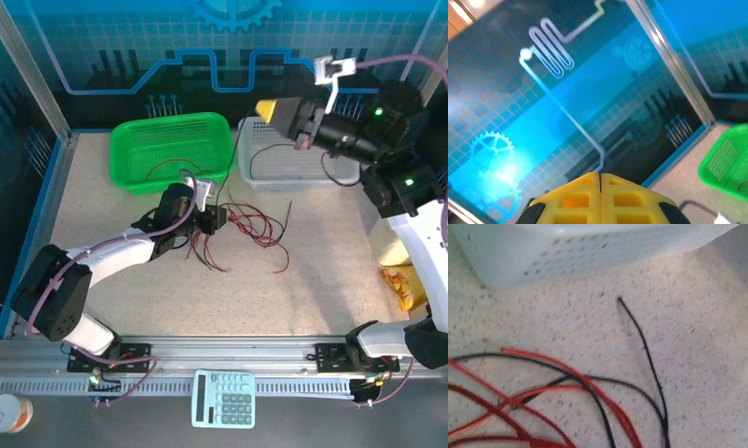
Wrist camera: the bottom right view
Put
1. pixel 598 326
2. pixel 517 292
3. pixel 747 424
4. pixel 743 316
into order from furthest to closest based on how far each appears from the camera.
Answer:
pixel 743 316 → pixel 747 424 → pixel 598 326 → pixel 517 292

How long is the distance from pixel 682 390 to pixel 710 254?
217 millimetres

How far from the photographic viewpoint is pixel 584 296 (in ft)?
1.068

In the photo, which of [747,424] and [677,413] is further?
[747,424]

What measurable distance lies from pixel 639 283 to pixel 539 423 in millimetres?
189

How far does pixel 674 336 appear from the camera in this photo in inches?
14.02

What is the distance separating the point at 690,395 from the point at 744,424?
6.2 centimetres

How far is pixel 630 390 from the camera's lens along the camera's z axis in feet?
0.961

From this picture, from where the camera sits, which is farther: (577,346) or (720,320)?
(720,320)

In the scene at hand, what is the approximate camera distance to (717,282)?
0.445 m

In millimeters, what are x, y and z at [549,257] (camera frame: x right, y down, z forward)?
(-32, -50, 243)

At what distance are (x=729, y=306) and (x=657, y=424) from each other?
0.656ft

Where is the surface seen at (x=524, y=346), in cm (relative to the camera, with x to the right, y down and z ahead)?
(-5.3, 0.8, 26.7)

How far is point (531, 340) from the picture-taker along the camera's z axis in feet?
0.894

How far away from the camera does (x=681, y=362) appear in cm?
34.0

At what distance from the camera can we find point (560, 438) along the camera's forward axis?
24.1 cm

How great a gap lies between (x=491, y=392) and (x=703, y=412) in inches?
7.29

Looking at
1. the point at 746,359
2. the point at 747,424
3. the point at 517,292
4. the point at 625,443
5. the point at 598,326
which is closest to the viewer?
the point at 625,443

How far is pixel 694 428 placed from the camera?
306 millimetres

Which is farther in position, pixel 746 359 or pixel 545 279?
pixel 746 359

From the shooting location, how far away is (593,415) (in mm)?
264

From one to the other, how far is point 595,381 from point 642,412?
0.045 meters

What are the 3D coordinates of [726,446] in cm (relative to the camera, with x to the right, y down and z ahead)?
(10.9, 9.4, 31.2)
